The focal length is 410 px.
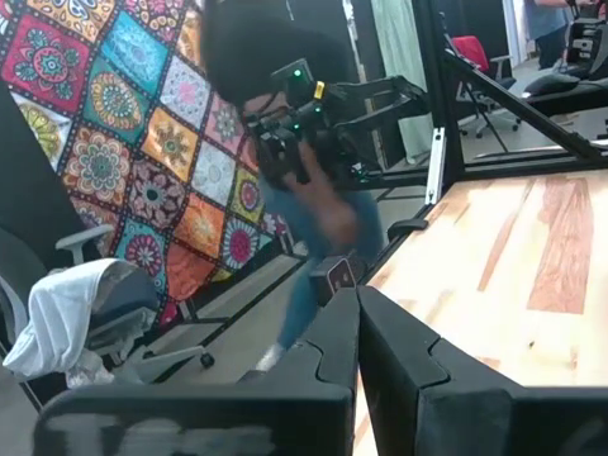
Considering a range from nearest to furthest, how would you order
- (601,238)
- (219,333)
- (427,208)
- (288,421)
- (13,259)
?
1. (288,421)
2. (601,238)
3. (427,208)
4. (13,259)
5. (219,333)

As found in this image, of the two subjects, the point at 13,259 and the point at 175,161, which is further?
the point at 175,161

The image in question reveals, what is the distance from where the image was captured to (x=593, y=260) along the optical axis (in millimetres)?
416

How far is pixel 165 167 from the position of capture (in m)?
2.217

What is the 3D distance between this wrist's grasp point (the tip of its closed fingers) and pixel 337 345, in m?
0.039

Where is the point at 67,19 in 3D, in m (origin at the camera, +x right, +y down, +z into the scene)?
(-1.054, -0.931, 1.864)

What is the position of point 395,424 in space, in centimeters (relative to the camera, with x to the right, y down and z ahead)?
(1.6, 3.4, 7.1)

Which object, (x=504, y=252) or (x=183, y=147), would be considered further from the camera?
(x=183, y=147)

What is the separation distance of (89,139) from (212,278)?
99.1cm

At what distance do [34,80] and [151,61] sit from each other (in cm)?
58.3

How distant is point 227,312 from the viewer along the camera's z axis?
7.882ft

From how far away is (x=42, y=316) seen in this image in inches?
43.54

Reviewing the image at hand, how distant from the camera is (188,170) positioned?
2.316m

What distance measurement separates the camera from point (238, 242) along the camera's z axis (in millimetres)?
2605

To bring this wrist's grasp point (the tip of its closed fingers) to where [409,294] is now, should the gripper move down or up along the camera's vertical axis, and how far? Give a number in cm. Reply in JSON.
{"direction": "down", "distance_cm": 5.5}

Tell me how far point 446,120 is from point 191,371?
5.449ft

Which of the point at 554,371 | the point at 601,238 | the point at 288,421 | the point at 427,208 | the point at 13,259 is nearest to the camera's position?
the point at 288,421

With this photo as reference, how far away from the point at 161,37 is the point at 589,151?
217.0 centimetres

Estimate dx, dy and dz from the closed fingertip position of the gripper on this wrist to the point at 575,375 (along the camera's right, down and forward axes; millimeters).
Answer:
(185, 89, 183)

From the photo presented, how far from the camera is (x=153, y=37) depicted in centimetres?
216.8

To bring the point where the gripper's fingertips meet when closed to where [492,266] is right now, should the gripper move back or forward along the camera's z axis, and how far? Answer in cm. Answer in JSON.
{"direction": "forward", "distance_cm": 35.3}

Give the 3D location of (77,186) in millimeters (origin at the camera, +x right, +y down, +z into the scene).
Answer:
(-1022, -186, 1889)

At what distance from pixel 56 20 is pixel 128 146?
1.954 ft

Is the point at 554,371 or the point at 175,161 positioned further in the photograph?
the point at 175,161

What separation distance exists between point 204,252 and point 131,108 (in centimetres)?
86.4

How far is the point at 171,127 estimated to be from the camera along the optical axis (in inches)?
88.20

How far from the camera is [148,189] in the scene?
2.146 metres
